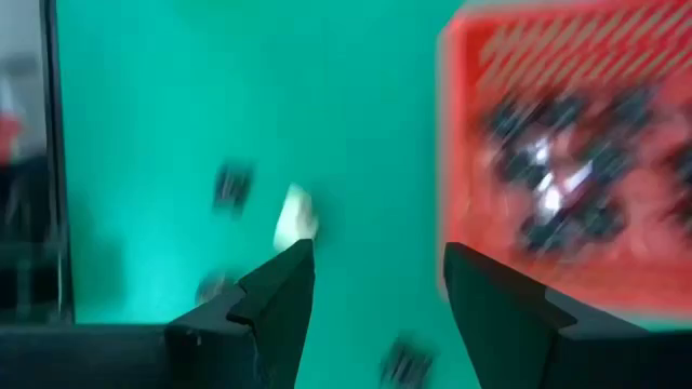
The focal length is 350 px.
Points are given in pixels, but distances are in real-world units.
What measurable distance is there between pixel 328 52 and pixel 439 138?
94 millimetres

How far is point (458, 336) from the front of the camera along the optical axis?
0.602 ft

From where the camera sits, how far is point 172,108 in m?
0.263

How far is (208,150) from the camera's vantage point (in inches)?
9.79

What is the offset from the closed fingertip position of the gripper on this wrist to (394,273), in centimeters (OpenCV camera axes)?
(1.5, 2.6, 8.9)

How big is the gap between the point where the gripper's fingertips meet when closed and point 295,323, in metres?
0.038

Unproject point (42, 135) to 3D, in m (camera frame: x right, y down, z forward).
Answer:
(-0.269, -0.053, 0.304)

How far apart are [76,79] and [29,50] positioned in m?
0.071

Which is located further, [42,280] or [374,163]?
[42,280]

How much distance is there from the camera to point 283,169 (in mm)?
228

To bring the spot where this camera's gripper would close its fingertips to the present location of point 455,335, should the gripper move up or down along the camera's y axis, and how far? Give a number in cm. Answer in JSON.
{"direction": "down", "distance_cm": 5.5}

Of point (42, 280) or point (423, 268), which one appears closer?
point (423, 268)

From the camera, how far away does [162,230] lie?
0.252 metres

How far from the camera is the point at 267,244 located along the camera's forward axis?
0.225 metres

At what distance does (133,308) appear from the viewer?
25.2 centimetres

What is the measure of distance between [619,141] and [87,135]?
0.370 meters

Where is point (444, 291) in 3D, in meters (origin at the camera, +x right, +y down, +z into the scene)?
(0.052, 0.052, 0.189)

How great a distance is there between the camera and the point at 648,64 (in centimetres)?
15.7

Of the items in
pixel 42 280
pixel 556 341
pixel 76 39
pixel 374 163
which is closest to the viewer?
pixel 556 341

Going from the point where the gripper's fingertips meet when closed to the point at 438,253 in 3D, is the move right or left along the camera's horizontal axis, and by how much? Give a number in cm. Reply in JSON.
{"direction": "right", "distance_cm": 3.8}

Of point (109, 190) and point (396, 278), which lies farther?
point (109, 190)

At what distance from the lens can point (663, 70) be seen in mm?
160

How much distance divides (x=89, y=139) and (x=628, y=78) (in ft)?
1.215

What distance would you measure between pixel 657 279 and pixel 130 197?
0.330m

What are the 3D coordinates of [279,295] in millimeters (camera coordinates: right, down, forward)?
(-14, 20, 69)

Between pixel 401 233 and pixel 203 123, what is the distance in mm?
163

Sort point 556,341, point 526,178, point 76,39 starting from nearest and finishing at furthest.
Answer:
point 556,341, point 526,178, point 76,39
